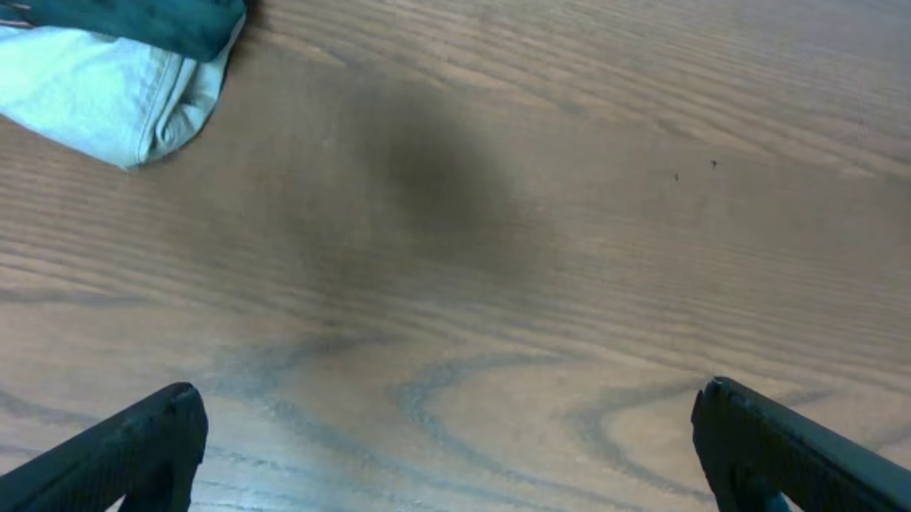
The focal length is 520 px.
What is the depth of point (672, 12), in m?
0.45
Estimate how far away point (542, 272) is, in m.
0.35
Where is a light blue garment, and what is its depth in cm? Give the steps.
Location: (100, 92)
Opposite edges: (84, 152), (88, 33)
Apparent size = sqrt((88 - 84)^2 + (152 - 33)^2) = 119 px
Physical size ≈ 6.3 cm
Depth = focal length * physical size / apparent size = 520 * 6.3 / 119 = 27.5 cm
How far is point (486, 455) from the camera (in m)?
0.30
